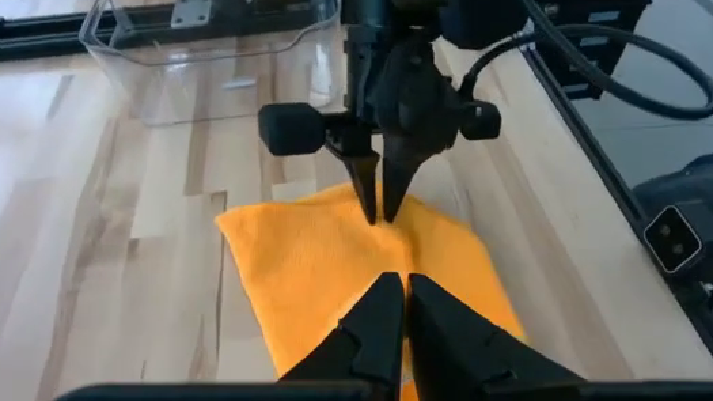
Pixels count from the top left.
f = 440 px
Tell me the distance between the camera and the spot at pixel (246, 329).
About 34.2 cm
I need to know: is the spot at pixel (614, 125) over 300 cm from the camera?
No
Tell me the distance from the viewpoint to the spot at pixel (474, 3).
About 23.3 cm
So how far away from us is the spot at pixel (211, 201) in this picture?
About 42.5 cm
